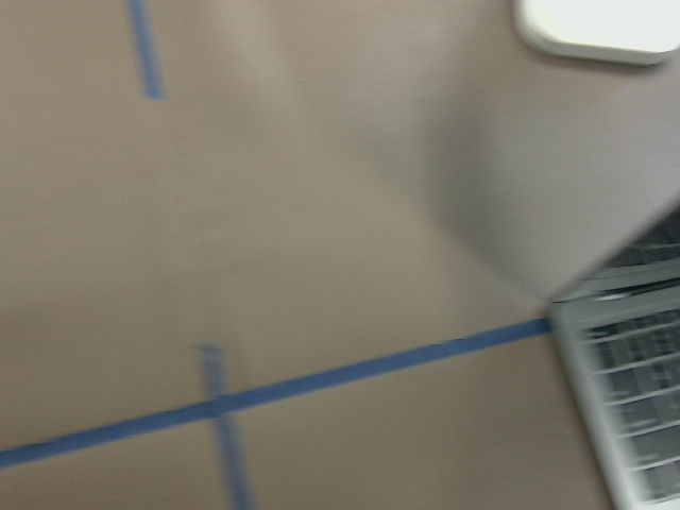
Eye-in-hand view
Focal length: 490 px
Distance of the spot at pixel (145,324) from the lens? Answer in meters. 0.30 metres.
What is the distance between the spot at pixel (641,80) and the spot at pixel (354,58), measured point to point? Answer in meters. 0.21 metres.
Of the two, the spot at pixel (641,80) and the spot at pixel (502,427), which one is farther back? The spot at pixel (641,80).
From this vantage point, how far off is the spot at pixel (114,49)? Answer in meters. 0.35 metres.
